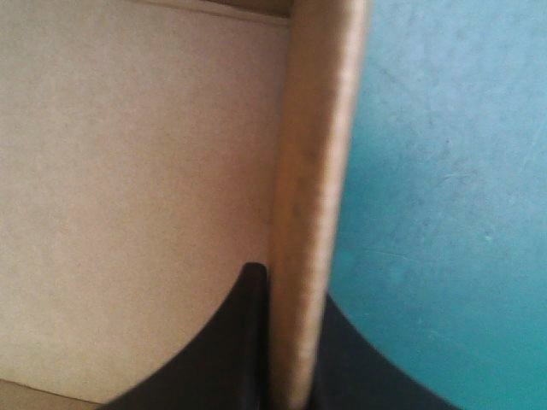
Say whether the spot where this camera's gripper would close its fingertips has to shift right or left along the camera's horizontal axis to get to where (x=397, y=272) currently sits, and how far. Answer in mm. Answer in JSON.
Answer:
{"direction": "right", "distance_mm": 48}

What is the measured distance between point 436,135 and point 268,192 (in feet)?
0.21

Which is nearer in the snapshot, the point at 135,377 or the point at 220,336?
the point at 220,336

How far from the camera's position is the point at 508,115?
0.14 m

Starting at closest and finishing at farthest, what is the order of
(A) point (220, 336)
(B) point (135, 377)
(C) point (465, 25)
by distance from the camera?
(A) point (220, 336)
(C) point (465, 25)
(B) point (135, 377)

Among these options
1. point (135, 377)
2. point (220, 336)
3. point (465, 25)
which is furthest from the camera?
point (135, 377)

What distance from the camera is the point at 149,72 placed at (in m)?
0.15

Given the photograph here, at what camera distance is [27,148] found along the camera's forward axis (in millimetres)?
166

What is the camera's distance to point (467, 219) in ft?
0.51

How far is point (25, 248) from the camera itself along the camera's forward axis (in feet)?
0.59

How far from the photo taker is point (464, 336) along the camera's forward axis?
17.0 cm

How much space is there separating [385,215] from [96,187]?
11.4 cm

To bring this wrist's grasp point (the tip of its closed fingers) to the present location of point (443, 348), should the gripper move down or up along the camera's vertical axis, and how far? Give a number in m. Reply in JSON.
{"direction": "down", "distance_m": 0.034}

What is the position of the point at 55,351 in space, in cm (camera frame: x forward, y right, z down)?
(19.7, -10.0, 7.7)

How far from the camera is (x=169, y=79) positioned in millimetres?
152

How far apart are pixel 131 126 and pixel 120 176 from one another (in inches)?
0.82

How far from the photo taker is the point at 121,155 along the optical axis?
164 mm

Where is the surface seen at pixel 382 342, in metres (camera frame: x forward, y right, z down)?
(0.175, 0.045, 0.065)

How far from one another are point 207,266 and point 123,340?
0.183ft

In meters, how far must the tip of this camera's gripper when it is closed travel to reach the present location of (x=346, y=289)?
0.06

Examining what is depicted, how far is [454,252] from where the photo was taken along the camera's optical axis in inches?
6.32

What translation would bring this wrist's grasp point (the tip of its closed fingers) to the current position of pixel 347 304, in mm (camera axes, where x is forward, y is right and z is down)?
(50, 29, 17)

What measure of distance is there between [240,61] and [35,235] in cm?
11.4

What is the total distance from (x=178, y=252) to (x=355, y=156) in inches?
3.21

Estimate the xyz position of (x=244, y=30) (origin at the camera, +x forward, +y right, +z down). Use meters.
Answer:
(0.143, -0.010, -0.052)

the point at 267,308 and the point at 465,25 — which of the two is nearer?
the point at 267,308

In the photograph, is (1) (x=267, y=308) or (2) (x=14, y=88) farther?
(2) (x=14, y=88)
